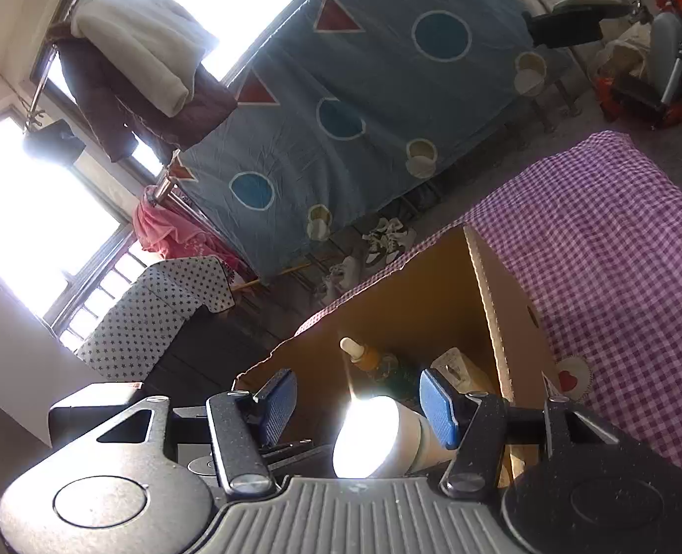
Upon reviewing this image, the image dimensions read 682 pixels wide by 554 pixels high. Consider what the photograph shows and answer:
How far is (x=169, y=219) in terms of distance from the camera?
173.8 cm

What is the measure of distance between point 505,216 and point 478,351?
0.546 feet

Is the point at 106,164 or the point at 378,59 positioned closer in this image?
the point at 378,59

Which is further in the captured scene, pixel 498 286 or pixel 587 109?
pixel 587 109

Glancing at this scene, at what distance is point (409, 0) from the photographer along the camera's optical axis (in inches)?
39.03

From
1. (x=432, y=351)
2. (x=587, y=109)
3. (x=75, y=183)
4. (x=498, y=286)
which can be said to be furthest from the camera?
(x=75, y=183)

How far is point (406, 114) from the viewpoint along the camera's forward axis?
1273 millimetres

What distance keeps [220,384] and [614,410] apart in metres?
1.236

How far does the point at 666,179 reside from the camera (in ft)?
0.734

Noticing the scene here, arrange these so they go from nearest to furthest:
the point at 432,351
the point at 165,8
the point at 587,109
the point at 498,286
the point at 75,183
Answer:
the point at 498,286 → the point at 432,351 → the point at 165,8 → the point at 587,109 → the point at 75,183

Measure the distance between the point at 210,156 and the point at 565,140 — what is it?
145.2 cm

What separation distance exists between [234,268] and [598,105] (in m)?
1.841

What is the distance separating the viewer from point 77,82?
77.6 centimetres

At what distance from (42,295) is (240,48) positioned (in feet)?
4.996

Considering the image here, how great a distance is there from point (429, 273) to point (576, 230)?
151 mm

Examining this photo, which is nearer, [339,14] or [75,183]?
[339,14]

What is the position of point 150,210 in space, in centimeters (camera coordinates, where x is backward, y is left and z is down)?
(-173.5, 99.8, -35.3)

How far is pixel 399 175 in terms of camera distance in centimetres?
143.9

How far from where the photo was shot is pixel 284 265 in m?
1.831

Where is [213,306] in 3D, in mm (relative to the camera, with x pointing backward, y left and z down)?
(-1340, 483, 109)

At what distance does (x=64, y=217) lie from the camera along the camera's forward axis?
1.640 m

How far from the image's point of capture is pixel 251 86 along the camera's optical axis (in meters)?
1.296

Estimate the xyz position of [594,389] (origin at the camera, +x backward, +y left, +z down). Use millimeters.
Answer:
(-192, -164, 73)
